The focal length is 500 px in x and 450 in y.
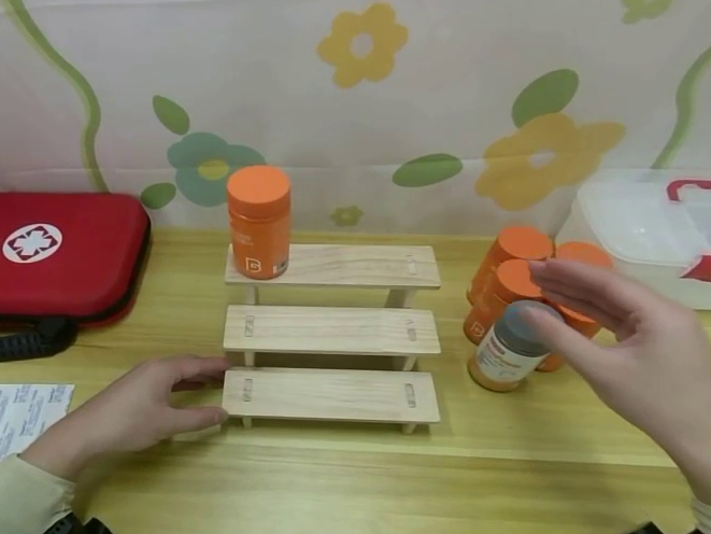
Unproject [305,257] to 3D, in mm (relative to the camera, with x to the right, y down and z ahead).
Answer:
(-49, -11, 479)

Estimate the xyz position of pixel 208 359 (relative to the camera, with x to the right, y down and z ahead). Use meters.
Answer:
(-0.140, 0.098, 0.461)

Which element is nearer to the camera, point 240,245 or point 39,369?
point 240,245

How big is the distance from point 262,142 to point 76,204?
259 mm

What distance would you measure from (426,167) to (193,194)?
0.945 ft

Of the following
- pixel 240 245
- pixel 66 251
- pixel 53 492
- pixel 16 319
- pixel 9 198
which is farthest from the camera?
pixel 9 198

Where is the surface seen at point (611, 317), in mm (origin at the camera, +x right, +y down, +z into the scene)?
(181, 41, 406)

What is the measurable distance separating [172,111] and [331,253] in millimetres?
246

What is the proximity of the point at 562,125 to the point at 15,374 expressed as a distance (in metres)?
0.663

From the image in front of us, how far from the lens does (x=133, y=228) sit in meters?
0.570

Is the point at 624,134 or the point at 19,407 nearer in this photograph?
the point at 19,407

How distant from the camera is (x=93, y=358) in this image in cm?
50.3

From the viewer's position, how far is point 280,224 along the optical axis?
1.364 feet

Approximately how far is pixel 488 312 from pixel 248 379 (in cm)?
25.4

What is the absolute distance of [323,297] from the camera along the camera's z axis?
0.578 meters

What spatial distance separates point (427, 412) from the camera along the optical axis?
0.479m

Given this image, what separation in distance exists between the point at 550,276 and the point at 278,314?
234mm

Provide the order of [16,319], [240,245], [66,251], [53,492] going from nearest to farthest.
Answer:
1. [53,492]
2. [240,245]
3. [16,319]
4. [66,251]

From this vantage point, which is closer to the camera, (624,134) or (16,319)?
(16,319)

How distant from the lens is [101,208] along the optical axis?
58.3 cm

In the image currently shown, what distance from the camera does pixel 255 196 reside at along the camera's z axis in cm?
38.1

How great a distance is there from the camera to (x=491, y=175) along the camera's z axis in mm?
639

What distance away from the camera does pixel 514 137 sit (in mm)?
598
